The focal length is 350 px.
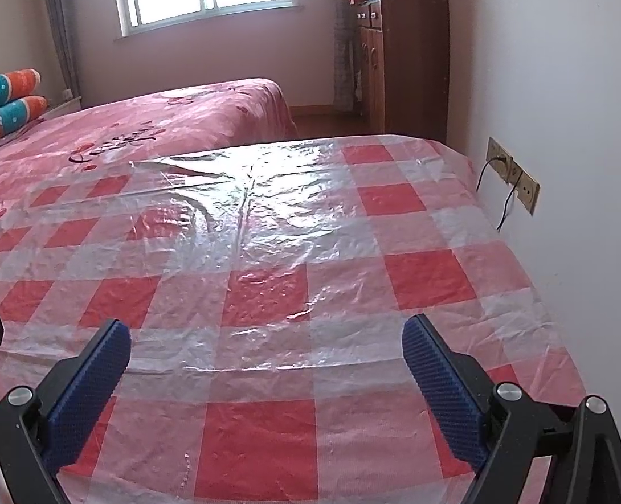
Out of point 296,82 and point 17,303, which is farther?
point 296,82

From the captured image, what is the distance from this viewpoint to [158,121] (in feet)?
3.337

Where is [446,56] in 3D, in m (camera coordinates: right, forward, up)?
(0.612, 1.261, 0.818)

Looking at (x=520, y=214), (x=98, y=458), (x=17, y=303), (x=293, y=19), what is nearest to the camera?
(x=98, y=458)

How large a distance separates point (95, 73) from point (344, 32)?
2.032m

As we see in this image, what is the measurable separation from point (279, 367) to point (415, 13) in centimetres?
148.8

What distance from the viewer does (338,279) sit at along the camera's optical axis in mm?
244

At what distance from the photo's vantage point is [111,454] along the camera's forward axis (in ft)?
0.459

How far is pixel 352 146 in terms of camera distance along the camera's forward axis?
17.13 inches

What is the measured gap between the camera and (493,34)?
2.774 ft

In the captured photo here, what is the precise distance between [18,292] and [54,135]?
4.508ft

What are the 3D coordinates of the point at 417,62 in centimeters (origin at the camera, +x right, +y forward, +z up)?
(47.9, 129.4, 78.8)

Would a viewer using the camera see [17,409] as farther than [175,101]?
No

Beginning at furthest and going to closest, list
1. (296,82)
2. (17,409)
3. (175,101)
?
(296,82) > (175,101) > (17,409)

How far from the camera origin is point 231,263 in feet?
0.873

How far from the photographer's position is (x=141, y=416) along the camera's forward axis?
0.530 ft

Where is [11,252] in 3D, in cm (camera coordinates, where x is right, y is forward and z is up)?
(-34.2, 29.7, -0.8)

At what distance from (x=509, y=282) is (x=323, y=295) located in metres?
0.135

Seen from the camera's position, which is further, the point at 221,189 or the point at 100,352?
the point at 221,189

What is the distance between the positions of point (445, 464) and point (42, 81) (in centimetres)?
326.4

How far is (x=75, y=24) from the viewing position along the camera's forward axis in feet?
6.421

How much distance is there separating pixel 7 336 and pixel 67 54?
9.901 feet

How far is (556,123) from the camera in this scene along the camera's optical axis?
64.6 cm
